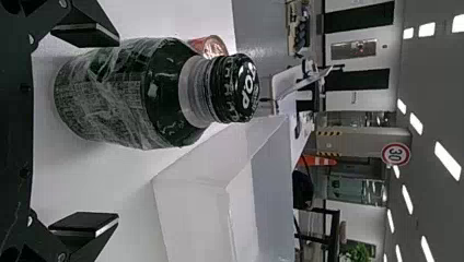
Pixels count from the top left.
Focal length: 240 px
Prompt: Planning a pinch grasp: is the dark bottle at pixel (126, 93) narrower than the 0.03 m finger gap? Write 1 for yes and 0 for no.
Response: 0

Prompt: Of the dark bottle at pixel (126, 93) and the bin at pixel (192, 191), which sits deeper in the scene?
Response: The bin, it's more distant.

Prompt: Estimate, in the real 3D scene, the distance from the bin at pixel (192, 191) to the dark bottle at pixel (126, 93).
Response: ~12.2 cm

